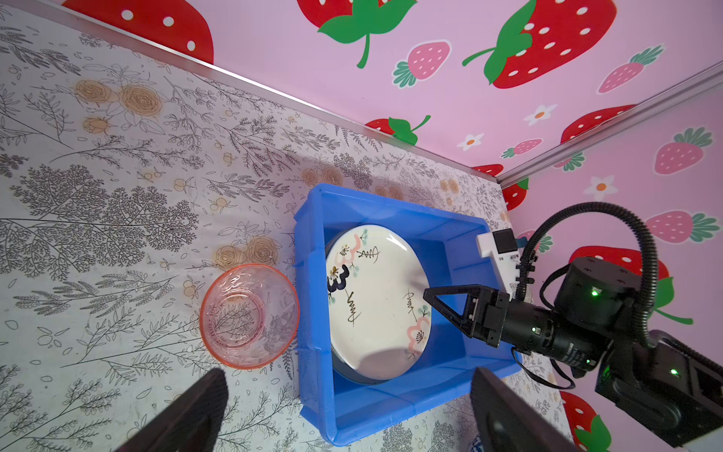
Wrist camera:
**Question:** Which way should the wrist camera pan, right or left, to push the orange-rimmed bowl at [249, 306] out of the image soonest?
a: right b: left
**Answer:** a

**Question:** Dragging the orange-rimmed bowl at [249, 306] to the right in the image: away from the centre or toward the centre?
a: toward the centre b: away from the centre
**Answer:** a

